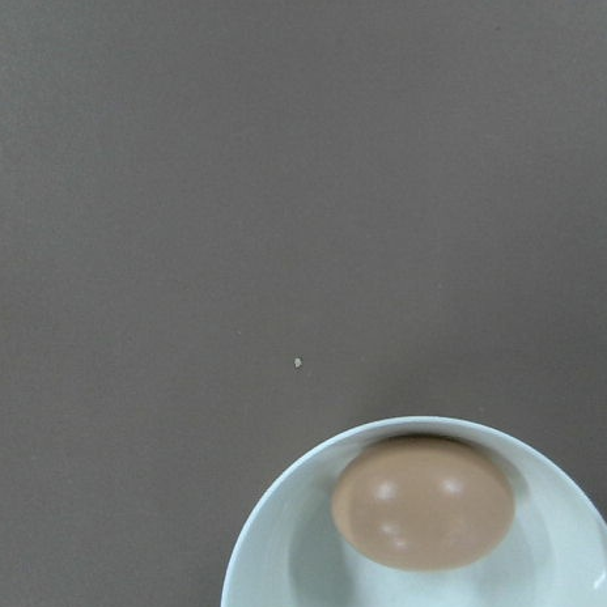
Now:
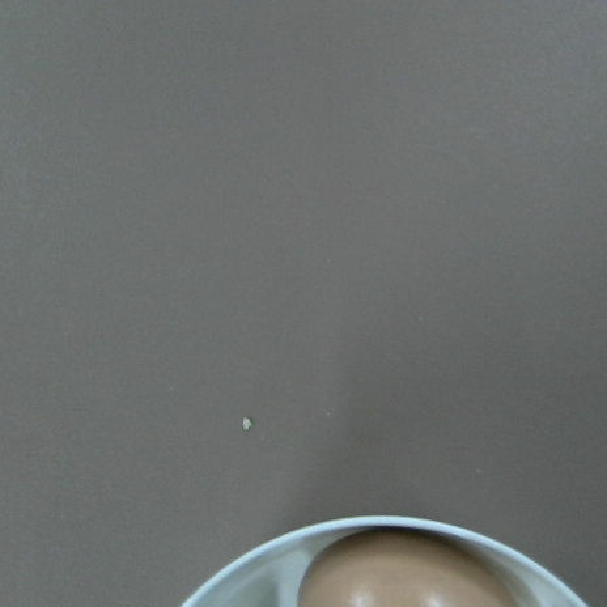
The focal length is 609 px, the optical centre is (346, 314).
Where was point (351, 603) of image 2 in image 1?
[376, 489]
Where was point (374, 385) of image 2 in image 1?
[400, 337]
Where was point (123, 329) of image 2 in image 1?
[206, 284]
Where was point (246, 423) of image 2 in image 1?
[297, 362]
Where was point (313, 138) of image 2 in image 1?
[361, 140]
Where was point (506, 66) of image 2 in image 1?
[519, 88]
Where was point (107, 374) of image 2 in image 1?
[192, 318]
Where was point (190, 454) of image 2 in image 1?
[254, 383]
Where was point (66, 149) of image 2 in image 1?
[166, 141]
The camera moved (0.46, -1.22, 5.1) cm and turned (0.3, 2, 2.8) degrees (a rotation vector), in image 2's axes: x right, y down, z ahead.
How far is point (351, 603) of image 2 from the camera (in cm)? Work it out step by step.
Same point in image 1: (376, 489)
Lens distortion: small
Corrected for the turn = (376, 489) rotated by (-0.3, -2, -2.8) degrees = (363, 491)
Disparity in y = 491 - 603 = -112 px
Pixels from centre = 491 - 314 = 177 px
Depth = (focal length × move down - pixels from centre × move ahead) / disparity = (609 × (-1.22) - 177 × 5.1) / (-112) = (-742.98 - 902.7) / (-112) = -1645.68 / (-112) = 14.7 cm
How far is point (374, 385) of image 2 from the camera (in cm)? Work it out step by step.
Same point in image 1: (400, 337)
Lens distortion: small
Corrected for the turn = (400, 337) rotated by (-0.3, -2, -2.8) degrees = (380, 338)
Disparity in y = 338 - 385 = -47 px
Pixels from centre = 338 - 314 = 24 px
Depth = (focal length × move down - pixels from centre × move ahead) / disparity = (609 × (-1.22) - 24 × 5.1) / (-47) = (-742.98 - 122.4) / (-47) = -865.38 / (-47) = 18.4 cm
